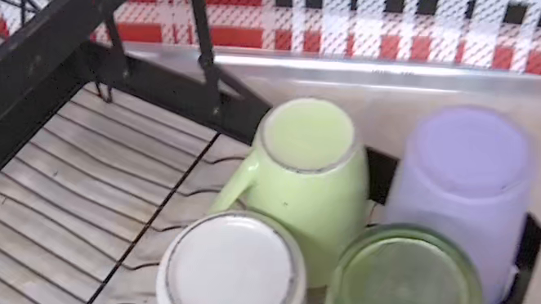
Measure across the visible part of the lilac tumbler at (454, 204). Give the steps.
Physical size ≈ 6.6 cm
Edge pixels: (392, 184), (523, 227)
Size in the image = sqrt((523 - 392)^2 + (227 - 184)^2) = 138 px
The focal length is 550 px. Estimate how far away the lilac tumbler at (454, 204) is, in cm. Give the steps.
Distance from the camera = focal length * physical size / size in the image = 550 * 6.6 / 138 = 26.3 cm
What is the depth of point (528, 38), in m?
0.528
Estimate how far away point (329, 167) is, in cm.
31.6
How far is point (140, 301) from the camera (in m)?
0.403
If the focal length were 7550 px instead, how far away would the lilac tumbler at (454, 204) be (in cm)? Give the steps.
Distance from the camera = focal length * physical size / size in the image = 7550 * 6.6 / 138 = 361.1 cm
